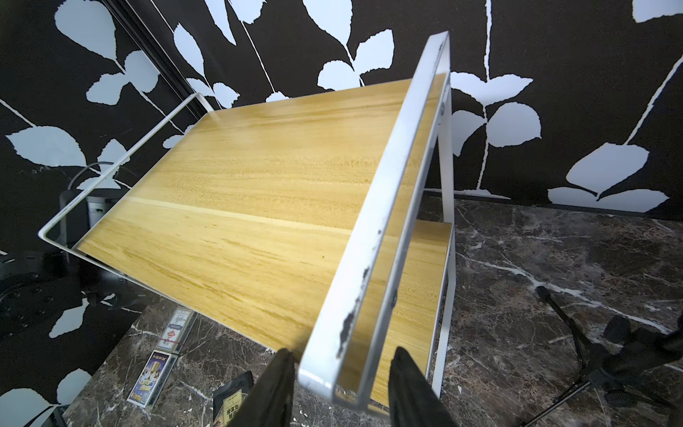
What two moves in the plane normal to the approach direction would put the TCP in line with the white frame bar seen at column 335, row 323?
You'd go 0.1 centimeters to the left and 3.1 centimeters up.

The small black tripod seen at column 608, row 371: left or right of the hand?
From what I can see, right.

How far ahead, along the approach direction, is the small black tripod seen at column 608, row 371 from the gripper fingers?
9.0 centimeters more.

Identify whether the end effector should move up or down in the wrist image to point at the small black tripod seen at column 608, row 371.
Should be down.

